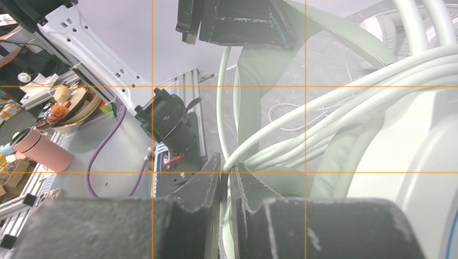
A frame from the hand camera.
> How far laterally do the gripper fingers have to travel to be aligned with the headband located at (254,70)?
Roughly 2.6 cm to the right for the headband located at (254,70).
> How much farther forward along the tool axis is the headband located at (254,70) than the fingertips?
Approx. 9.6 cm.
